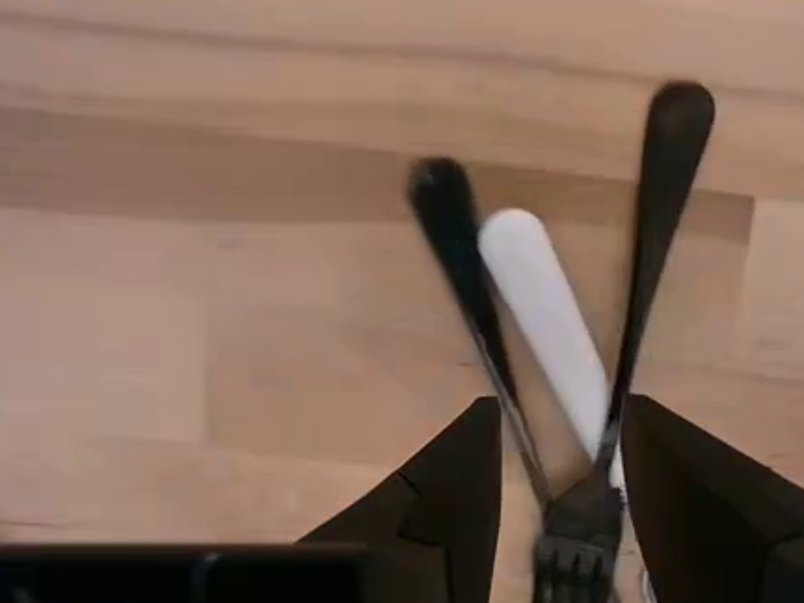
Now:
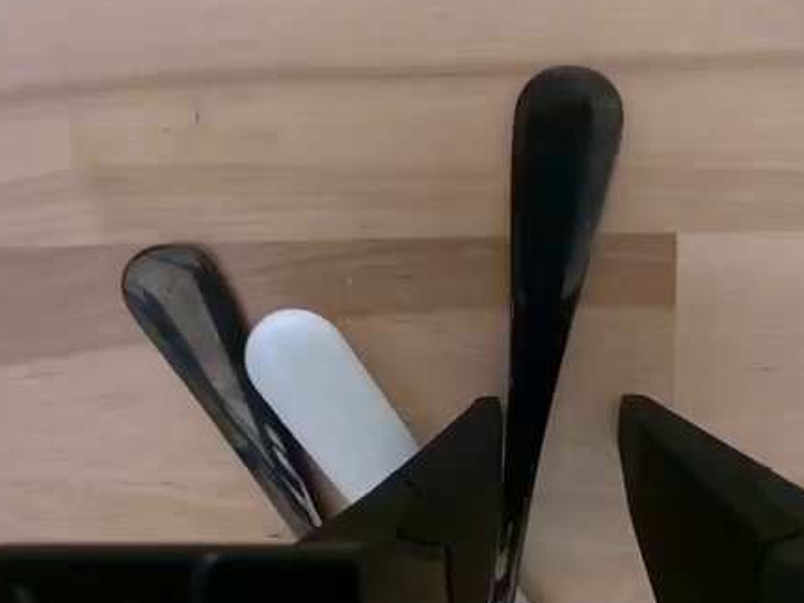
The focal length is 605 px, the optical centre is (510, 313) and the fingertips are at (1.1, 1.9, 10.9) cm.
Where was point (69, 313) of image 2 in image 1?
[362, 193]
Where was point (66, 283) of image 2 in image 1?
[364, 172]
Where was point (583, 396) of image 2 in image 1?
[680, 287]
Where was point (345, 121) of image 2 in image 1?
[559, 95]
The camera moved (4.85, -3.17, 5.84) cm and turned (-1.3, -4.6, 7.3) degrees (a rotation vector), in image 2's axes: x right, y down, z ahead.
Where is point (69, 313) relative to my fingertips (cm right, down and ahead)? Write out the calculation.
Match in image 1: (362, 193)
Lens distortion: small
With the camera's turn undone = (362, 193) rotated by (1.3, 4.6, -7.3) degrees = (397, 197)
Disparity in x = 397 − 69 = 328 px
Pixels from centre = 397 − 510 = -113 px
Depth = (focal length × move right − pixels from centre × move ahead) / disparity = (605 × 4.85 − (-113) × 5.84) / 328 = (2934.25 − (-659.92)) / 328 = 3594.17 / 328 = 11.0 cm
Right of the camera = (x − centre x) × depth / focal length = (69 − 510) × 11.0 / 605 = -8.0 cm
Down from the camera = (y − centre y) × depth / focal length = (313 − 313) × 11.0 / 605 = 0.0 cm
From the fingertips = (right, down, depth) − fingertips = (-8.0, 0.0, 11.0) − (1.1, 1.9, 10.9) = (-9.1, -1.9, 0.1) cm
Is that point where the fingertips would close? no
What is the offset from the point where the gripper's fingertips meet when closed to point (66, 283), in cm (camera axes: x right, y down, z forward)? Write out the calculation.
Match in image 1: (364, 172)
Lens distortion: small
With the camera's turn undone = (364, 172) rotated by (1.3, 4.6, -7.3) degrees = (397, 176)
Disparity in x = 397 − 66 = 331 px
Pixels from centre = 397 − 510 = -113 px
Depth = (focal length × move right − pixels from centre × move ahead) / disparity = (605 × 4.85 − (-113) × 5.84) / 331 = (2934.25 − (-659.92)) / 331 = 3594.17 / 331 = 10.9 cm
Right of the camera = (x − centre x) × depth / focal length = (66 − 510) × 10.9 / 605 = -8.0 cm
Down from the camera = (y − centre y) × depth / focal length = (283 − 313) × 10.9 / 605 = -0.5 cm
From the fingertips = (right, down, depth) − fingertips = (-8.0, -0.5, 10.9) − (1.1, 1.9, 10.9) = (-9.1, -2.4, 0.0) cm
Is that point where the fingertips would close? no
